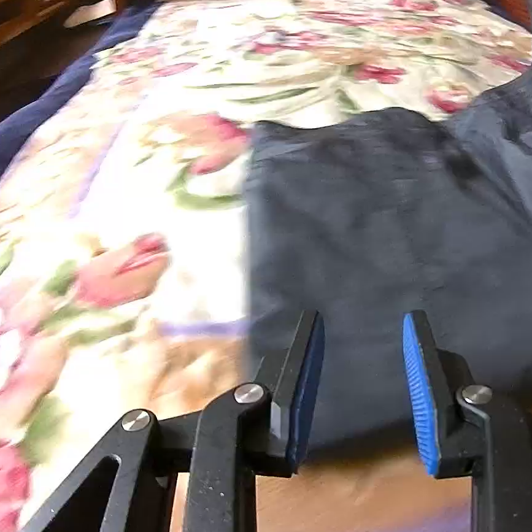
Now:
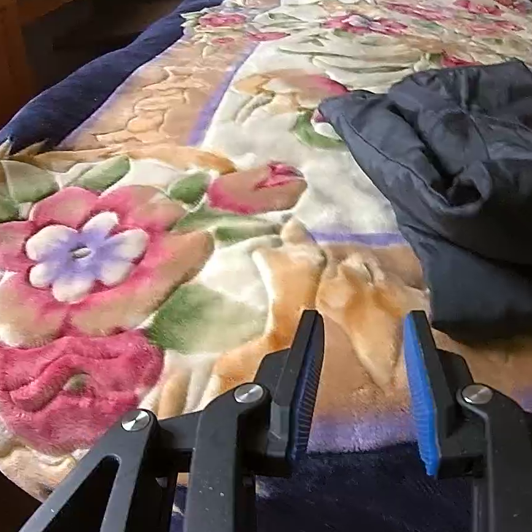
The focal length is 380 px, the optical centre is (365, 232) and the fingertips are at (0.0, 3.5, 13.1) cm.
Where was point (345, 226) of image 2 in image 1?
[202, 314]
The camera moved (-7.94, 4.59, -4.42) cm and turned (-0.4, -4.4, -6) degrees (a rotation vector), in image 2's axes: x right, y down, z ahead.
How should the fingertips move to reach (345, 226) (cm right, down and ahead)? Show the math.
In image 1: (202, 314)
Lens distortion: too large to triangulate
Depth ≈ 28.2 cm
Right of the camera = (x - centre x) * depth / focal length = (345 - 365) * 28.2 / 380 = -1.5 cm
Down from the camera = (y - centre y) * depth / focal length = (226 - 232) * 28.2 / 380 = -0.4 cm
From the fingertips = (right, down, depth) - fingertips = (-1.5, -0.4, 28.2) - (0.0, 3.5, 13.1) = (-1.5, -3.9, 15.1) cm
If I closed now, would that point be between the fingertips? no
